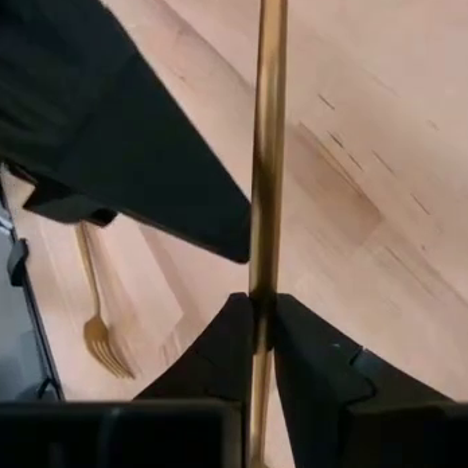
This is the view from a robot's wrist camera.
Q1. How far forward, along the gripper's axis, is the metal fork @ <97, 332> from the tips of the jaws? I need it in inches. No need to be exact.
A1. 8 in along the approach axis.

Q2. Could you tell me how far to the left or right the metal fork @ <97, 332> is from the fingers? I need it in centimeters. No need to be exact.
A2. It comes to 12 cm left.

